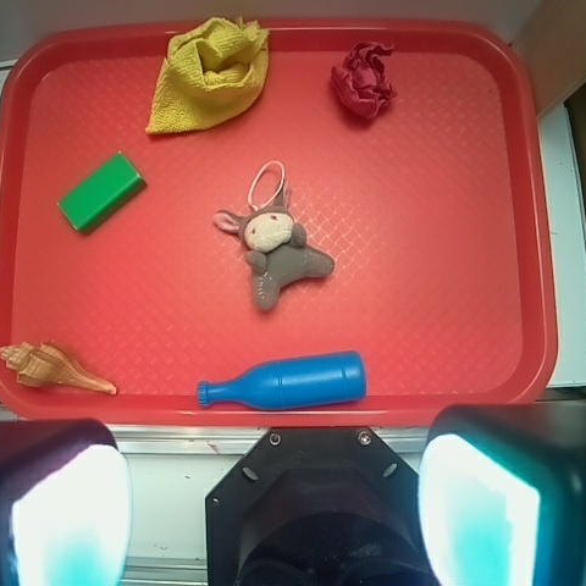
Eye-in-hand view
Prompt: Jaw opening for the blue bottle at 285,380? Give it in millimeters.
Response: 32 mm

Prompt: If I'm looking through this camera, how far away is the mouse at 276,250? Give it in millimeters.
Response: 268 mm

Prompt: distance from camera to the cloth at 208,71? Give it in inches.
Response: 11.3 in

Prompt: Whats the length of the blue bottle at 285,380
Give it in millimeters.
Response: 113 mm

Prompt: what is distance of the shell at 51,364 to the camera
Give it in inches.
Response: 10.7 in

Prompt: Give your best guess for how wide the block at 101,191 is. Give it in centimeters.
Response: 3.4 cm

